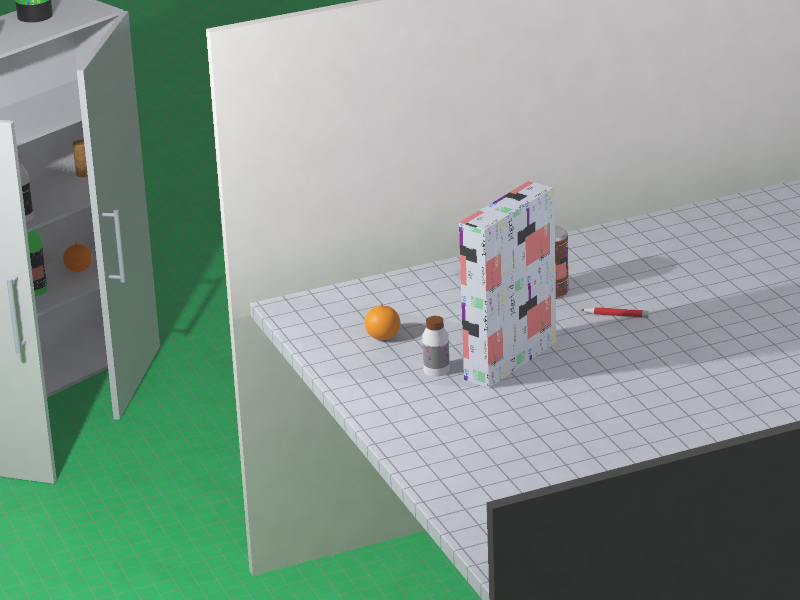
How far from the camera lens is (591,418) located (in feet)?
13.936

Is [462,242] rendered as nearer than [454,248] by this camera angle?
Yes

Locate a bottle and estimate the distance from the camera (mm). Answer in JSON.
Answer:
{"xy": [435, 347], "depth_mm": 4369}

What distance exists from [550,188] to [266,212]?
0.613 metres

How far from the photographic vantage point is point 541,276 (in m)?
4.390

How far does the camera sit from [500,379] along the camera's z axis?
437.2 centimetres

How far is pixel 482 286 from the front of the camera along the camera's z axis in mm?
4266

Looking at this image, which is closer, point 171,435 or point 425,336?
point 425,336

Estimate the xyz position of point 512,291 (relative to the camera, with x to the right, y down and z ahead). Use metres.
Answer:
(0.190, -0.014, 4.329)

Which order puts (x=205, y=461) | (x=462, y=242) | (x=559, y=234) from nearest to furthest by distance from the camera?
(x=462, y=242)
(x=559, y=234)
(x=205, y=461)

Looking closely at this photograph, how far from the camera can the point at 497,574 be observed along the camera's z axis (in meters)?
3.740

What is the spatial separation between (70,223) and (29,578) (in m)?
1.063

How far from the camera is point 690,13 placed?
488.2 cm

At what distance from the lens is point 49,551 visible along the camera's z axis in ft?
16.845

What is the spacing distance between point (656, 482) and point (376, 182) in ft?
3.846

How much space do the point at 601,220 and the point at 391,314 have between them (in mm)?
676

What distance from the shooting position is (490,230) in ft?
13.867

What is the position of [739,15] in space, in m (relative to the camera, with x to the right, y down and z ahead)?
(0.654, -0.548, 4.928)
